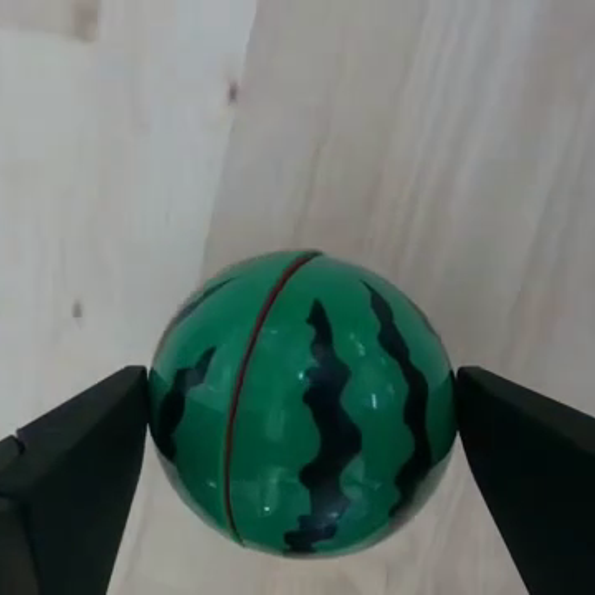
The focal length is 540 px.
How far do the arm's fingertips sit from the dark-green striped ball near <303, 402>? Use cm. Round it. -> approx 2 cm
